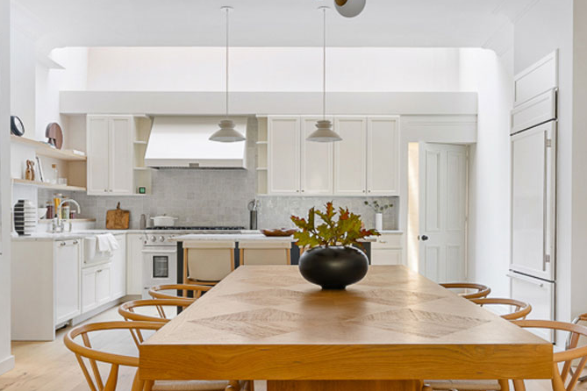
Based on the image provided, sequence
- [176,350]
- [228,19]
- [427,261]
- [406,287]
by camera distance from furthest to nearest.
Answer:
[427,261] > [228,19] > [406,287] > [176,350]

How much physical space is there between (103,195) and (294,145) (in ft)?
8.34

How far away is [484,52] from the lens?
7456 mm

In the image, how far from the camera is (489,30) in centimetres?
645

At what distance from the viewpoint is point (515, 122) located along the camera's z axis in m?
5.68

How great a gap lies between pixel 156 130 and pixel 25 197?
2156 mm

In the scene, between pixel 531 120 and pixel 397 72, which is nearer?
pixel 531 120

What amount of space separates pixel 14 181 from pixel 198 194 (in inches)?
107

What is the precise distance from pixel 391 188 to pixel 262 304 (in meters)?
6.04

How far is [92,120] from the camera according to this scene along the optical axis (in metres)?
8.06

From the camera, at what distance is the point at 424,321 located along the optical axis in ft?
6.01

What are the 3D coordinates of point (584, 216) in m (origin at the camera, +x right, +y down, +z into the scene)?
(2.04, 0.16, 4.35)

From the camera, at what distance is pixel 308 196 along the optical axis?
27.2 ft

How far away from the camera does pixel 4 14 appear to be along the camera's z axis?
14.4ft

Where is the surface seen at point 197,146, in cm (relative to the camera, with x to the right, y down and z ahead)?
(-119, -60, 794)

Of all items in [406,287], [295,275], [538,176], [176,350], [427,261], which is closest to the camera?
[176,350]

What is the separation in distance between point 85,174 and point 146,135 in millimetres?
912

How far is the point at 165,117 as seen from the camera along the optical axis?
8228 mm

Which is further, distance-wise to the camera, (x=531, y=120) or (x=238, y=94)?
(x=238, y=94)

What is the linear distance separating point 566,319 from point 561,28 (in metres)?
2.11

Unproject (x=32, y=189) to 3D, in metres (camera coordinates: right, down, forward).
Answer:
(-2.72, -0.05, 6.65)

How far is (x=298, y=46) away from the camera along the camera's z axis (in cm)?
755

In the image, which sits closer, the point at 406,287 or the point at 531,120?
the point at 406,287
